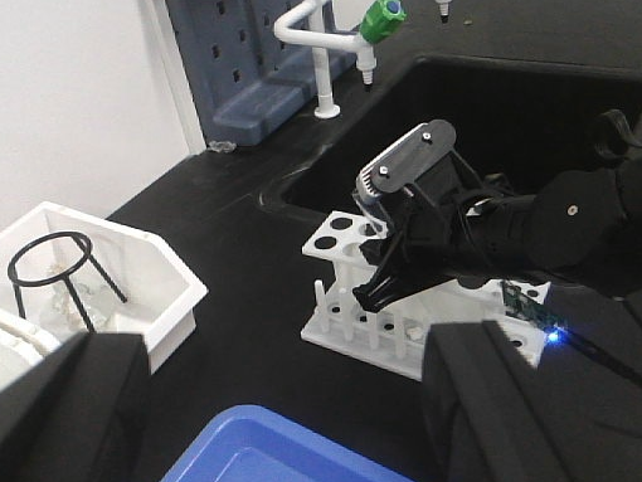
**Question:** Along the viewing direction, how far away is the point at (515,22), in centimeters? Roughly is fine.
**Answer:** 123

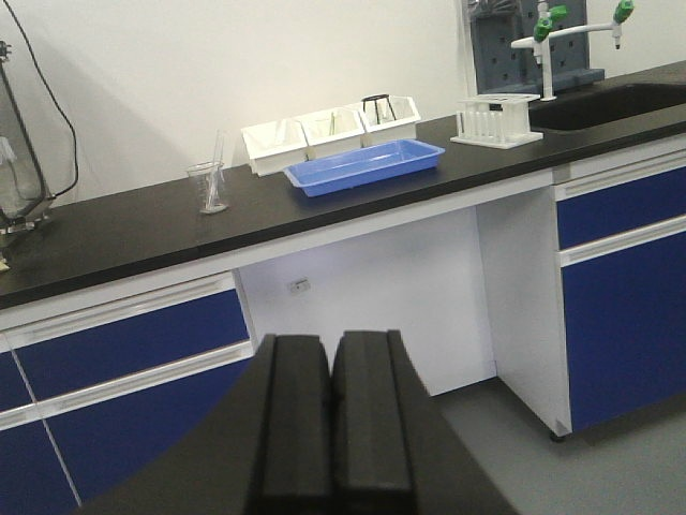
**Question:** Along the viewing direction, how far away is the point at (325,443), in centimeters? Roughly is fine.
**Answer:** 8

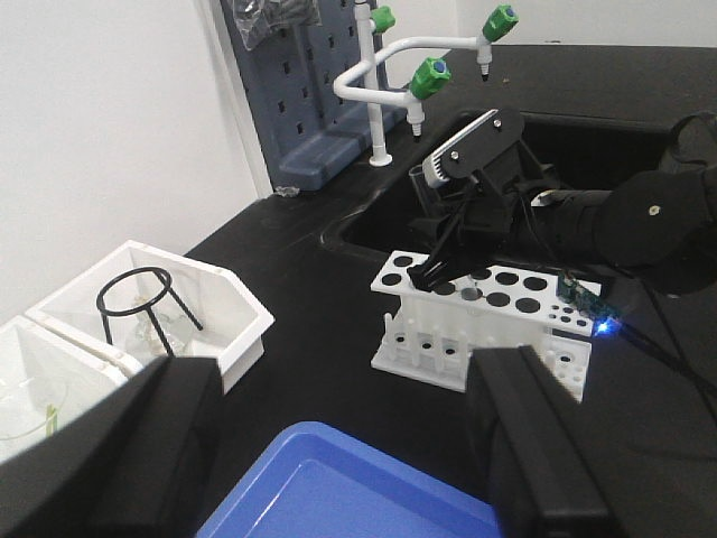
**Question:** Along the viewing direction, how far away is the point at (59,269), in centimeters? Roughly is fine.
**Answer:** 73

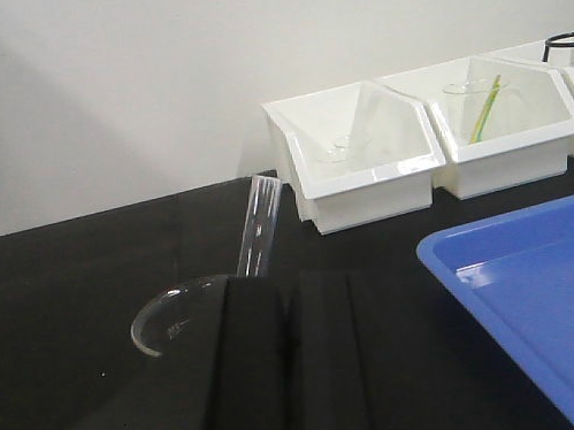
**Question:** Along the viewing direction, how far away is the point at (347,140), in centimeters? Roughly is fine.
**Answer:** 79

